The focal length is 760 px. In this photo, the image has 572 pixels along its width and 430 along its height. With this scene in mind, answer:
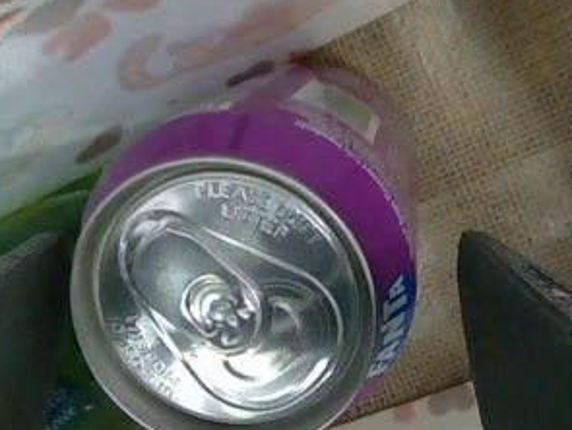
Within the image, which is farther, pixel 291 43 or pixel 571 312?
pixel 291 43

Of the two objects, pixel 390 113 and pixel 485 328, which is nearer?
pixel 485 328

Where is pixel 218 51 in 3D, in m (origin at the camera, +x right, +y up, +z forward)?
(-0.017, 0.041, 0.187)

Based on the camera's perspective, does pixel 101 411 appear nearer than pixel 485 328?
No

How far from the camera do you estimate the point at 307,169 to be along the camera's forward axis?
0.416 ft

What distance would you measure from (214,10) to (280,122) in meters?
0.038

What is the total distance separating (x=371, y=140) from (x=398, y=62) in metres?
0.069

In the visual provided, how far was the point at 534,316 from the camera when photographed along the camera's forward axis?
105 millimetres

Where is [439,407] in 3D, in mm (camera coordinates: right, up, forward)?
(47, -59, 241)

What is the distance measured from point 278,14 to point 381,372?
0.089 m

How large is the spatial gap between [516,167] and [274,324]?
0.120 m

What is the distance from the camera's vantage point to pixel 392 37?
0.717 ft

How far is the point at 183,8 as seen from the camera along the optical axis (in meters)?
0.148

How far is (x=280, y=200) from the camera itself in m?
0.125

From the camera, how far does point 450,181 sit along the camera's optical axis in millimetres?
229

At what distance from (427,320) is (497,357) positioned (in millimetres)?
121

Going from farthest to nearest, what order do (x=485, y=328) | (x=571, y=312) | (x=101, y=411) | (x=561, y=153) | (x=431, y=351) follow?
1. (x=431, y=351)
2. (x=561, y=153)
3. (x=101, y=411)
4. (x=485, y=328)
5. (x=571, y=312)

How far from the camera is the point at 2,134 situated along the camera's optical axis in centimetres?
15.1

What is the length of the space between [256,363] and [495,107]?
4.82 inches

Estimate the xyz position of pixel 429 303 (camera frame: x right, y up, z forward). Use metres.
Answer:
(0.045, -0.027, 0.241)

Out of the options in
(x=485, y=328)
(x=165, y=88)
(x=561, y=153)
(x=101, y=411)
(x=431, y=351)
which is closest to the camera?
(x=485, y=328)

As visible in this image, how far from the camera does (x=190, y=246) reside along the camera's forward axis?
13.0cm

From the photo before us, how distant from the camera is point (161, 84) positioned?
187mm
